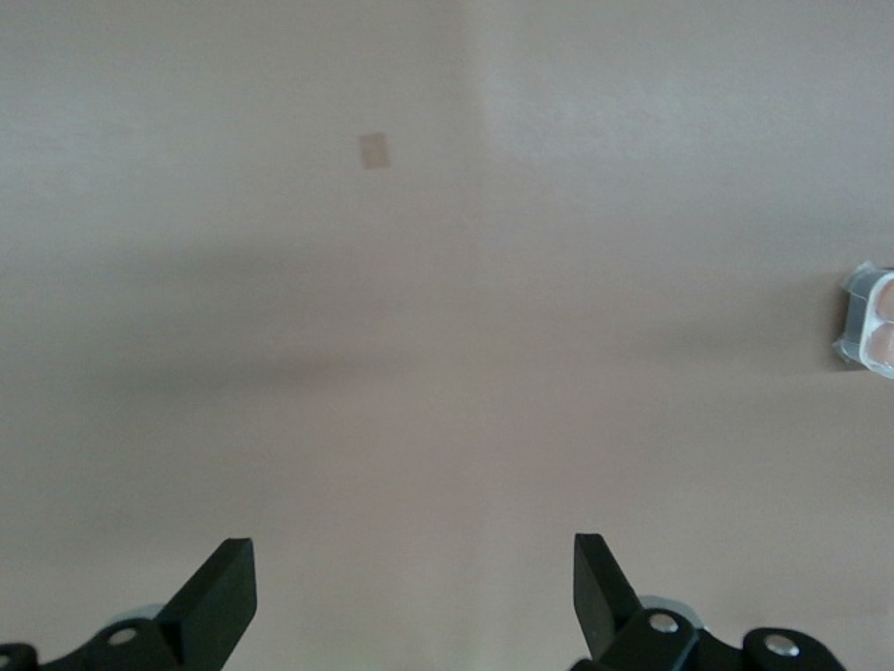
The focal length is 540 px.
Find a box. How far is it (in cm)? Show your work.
Position in the image: (854, 320)
Edge pixels: (863, 263), (863, 368)
Span in the image = 368 - 263 = 105 px
True span: about 10.7 cm
Distance from the camera = focal length * true span / span in the image = 540 * 10.7 / 105 = 55.0 cm
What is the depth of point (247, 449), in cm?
56.6
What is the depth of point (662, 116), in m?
0.493
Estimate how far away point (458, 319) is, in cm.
53.8
